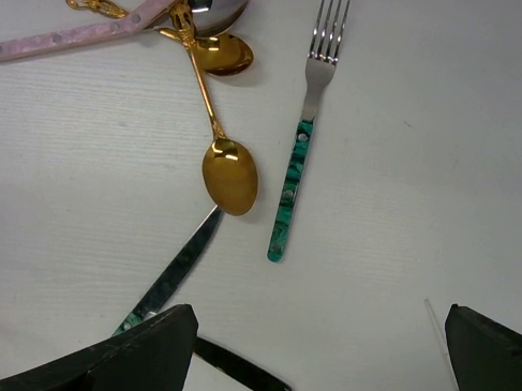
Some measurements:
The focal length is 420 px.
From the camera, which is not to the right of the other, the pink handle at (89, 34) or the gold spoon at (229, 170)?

the pink handle

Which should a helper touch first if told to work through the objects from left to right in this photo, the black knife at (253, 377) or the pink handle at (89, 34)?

the pink handle

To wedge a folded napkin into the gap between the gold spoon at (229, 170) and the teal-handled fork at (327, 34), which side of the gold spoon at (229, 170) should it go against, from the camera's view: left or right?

right

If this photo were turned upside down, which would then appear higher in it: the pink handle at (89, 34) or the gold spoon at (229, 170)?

the gold spoon

